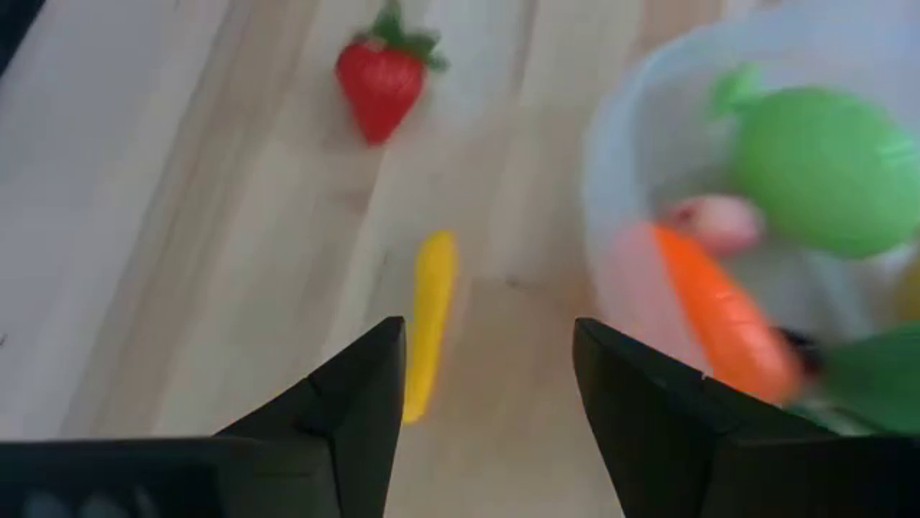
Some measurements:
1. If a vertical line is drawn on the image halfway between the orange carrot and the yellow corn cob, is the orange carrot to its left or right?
Right
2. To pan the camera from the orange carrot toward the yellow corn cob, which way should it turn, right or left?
Left
